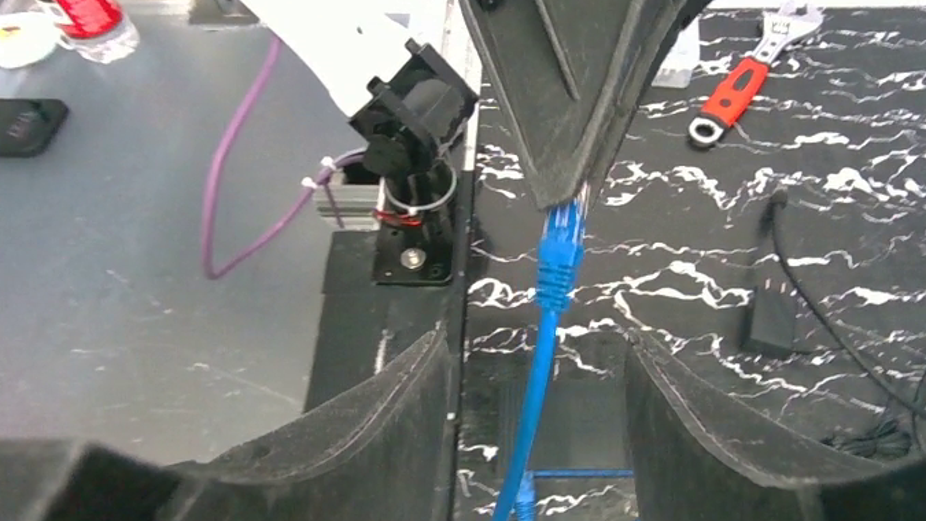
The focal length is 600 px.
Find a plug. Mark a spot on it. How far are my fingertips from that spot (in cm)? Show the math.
Where the fingertips would meet: pixel (511, 335), depth ≈ 14.9 cm
Plug: pixel (770, 331), depth ≈ 46.4 cm
Forward = object depth - fingertip depth = 46.4 - 14.9 = 31.5 cm
Right of the fingertips ≈ 18.5 cm
Down from the fingertips ≈ 3.4 cm
Distance = √(forward² + right² + down²) = √(31.5² + 18.5² + 3.4²) = 36.7 cm
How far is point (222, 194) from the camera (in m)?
0.57
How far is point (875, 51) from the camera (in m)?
0.66
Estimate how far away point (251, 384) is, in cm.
46.8
